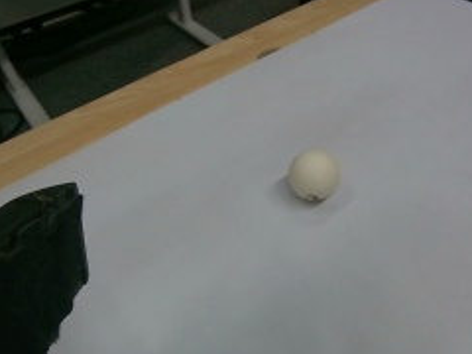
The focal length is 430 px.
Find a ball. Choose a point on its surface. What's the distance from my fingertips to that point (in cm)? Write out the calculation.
Where the fingertips would meet: pixel (291, 213), depth ≈ 11.4 cm
Ball: pixel (315, 168), depth ≈ 32.3 cm
Forward = object depth − fingertip depth = 32.3 − 11.4 = 20.9 cm
Right of the fingertips ≈ 3.6 cm
Down from the fingertips ≈ -2.0 cm
Total distance = √(forward² + right² + down²) = √(20.9² + 3.6² + (-2.0)²) = 21.3 cm
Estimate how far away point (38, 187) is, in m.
0.379
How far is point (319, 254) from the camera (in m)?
0.310
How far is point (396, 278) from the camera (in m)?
0.293
